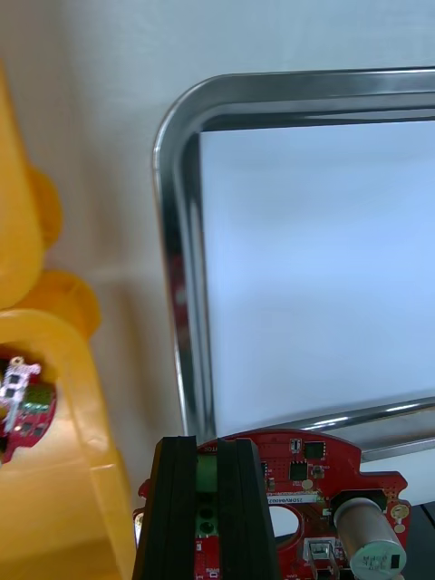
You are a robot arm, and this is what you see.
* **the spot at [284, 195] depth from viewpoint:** 8.3 in
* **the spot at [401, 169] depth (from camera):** 8.5 in
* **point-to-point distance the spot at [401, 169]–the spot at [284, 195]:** 3.0 in
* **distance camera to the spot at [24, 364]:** 8.6 in
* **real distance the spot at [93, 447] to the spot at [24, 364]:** 3.1 in
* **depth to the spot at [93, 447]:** 6.9 in
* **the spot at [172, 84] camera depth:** 7.2 in
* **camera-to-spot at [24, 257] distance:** 5.4 in
